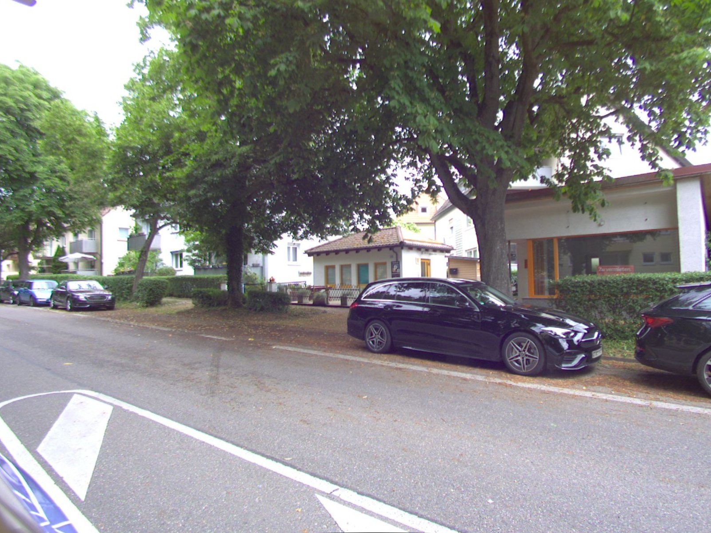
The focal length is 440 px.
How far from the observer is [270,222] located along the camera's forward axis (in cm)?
1744

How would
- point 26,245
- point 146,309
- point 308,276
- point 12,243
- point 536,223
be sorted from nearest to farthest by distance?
point 536,223 < point 146,309 < point 308,276 < point 26,245 < point 12,243

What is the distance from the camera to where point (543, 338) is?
6.24m

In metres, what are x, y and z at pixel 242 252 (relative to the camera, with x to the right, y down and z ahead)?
(-4.30, -0.50, 17.24)

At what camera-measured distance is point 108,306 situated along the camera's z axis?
20.7m

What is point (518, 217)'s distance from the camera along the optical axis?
14801 mm

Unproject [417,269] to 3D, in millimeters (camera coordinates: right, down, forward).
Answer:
(3117, 152, 21879)

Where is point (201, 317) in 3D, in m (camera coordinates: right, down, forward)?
(-5.68, 1.84, 16.65)

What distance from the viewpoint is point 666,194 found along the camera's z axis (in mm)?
12050

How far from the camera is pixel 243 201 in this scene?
49.9 feet

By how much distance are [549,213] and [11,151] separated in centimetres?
3379

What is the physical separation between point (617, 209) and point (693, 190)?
6.31 ft

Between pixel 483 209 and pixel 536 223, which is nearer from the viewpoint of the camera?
pixel 483 209

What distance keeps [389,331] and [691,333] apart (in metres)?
4.63

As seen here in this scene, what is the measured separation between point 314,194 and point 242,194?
375cm

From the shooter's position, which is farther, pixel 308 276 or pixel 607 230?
pixel 308 276

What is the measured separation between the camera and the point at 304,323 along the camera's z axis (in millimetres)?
14491

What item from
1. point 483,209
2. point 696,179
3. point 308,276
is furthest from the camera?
point 308,276

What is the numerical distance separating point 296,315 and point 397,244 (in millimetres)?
6988

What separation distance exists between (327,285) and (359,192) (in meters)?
8.71

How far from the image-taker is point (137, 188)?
14201mm

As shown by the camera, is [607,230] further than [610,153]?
Yes

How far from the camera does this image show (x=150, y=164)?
551 inches
